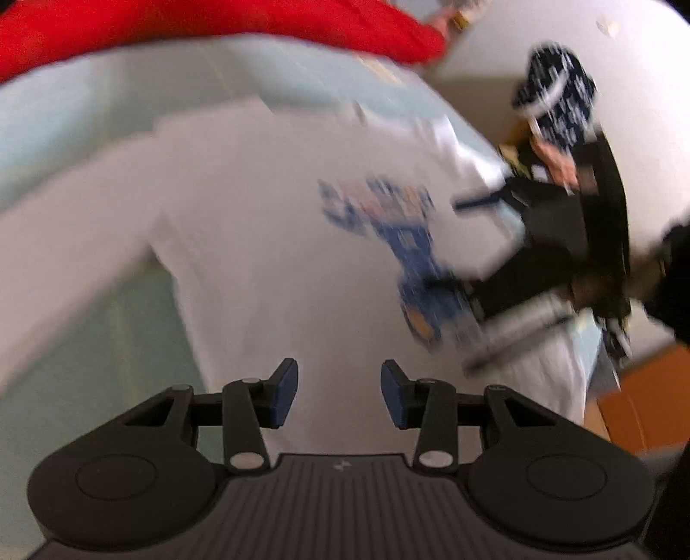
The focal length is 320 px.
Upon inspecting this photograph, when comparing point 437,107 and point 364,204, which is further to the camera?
point 437,107

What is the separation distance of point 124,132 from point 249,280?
205mm

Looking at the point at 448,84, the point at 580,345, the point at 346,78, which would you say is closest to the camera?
the point at 580,345

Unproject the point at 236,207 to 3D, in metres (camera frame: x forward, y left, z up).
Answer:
(0.213, 0.074, 0.058)

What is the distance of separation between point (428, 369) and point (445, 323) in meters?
0.046

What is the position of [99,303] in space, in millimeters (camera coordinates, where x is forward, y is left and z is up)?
(148, 141, -8)

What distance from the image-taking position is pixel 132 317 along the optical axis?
15.5 centimetres

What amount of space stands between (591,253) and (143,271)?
0.935 feet

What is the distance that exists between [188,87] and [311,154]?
7.38 inches

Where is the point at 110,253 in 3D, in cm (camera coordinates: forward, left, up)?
(16.4, 14.6, 2.4)

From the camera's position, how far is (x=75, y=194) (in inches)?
6.71

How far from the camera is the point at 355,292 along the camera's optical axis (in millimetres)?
221

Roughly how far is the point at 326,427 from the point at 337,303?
0.081 m

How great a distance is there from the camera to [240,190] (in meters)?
0.222

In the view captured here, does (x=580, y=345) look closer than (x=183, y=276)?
No

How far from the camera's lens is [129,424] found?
0.222 ft

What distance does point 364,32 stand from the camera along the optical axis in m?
0.539

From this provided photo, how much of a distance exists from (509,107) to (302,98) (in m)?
1.479

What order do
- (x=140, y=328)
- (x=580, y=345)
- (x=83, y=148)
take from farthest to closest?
1. (x=580, y=345)
2. (x=83, y=148)
3. (x=140, y=328)

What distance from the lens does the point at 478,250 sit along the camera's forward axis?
1.037 feet

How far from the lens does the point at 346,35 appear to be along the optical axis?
1.719 feet

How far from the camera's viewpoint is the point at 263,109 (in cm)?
29.1

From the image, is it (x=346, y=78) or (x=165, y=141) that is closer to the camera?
(x=165, y=141)
